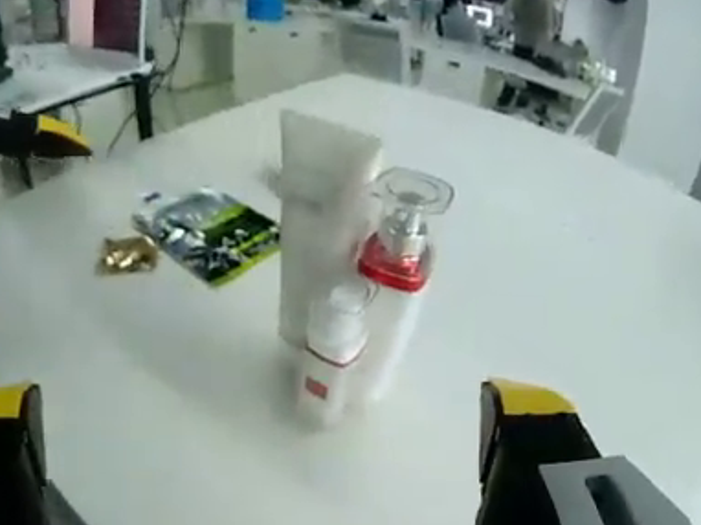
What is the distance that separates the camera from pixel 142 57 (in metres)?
0.49

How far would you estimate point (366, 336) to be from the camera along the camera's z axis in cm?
22.0

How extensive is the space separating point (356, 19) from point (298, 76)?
31.54 inches

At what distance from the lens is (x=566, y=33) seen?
12.882 ft

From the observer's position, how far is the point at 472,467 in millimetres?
242

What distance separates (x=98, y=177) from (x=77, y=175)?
1.59 inches

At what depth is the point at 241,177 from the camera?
516mm

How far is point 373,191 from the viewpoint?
18.8cm

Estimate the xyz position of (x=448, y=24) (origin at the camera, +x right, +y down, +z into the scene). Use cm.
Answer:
(117.4, -242.4, 349.2)

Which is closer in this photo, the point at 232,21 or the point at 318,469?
the point at 318,469

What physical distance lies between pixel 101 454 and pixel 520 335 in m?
0.36

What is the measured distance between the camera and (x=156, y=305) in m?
0.31

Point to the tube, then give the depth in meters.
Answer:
(325, 224), 0.207 meters

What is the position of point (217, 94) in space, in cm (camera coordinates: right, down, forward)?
(-119.1, -155.6, 320.6)

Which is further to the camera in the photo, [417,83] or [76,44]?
[417,83]

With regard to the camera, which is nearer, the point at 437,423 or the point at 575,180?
the point at 437,423

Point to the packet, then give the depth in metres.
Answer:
(211, 234), 0.401 metres

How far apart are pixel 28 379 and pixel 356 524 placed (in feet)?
0.86

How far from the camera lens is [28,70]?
0.50 metres
